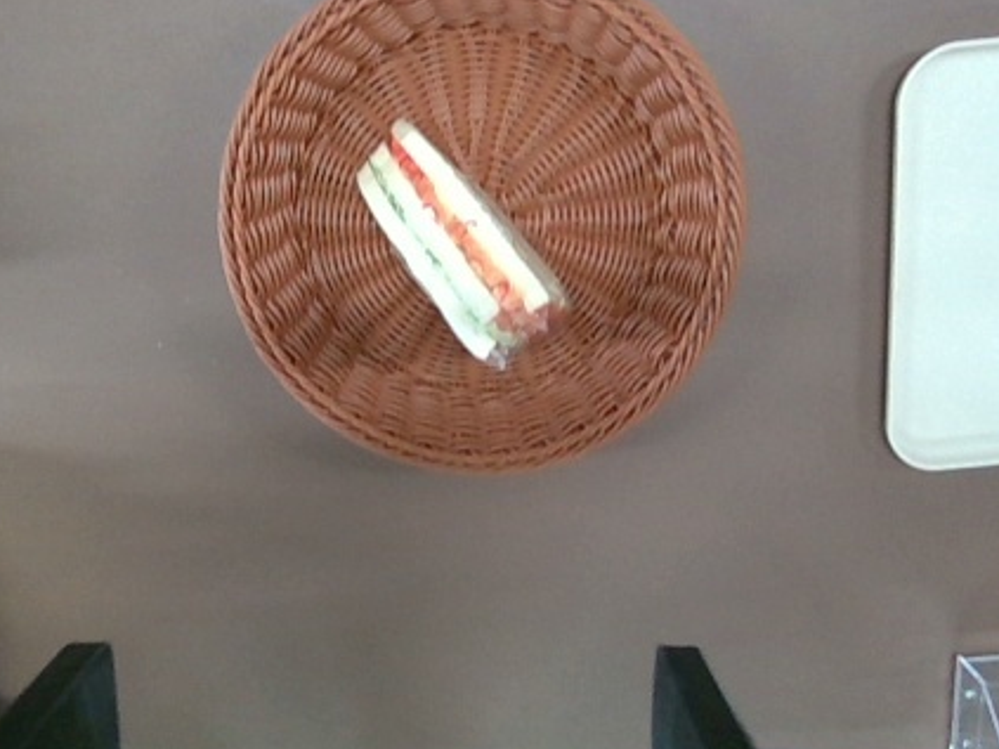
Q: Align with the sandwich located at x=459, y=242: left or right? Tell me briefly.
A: The answer is right.
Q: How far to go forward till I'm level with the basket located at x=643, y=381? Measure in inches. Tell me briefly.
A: Approximately 14.7 inches.
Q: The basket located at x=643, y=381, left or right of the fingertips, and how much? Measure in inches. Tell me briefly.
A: It comes to 4.8 inches right.
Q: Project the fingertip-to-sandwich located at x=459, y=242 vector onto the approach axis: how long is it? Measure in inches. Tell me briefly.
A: 12.8 inches from the fingertips.
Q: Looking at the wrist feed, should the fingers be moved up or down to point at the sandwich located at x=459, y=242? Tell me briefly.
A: Go up to aim at the sandwich located at x=459, y=242.
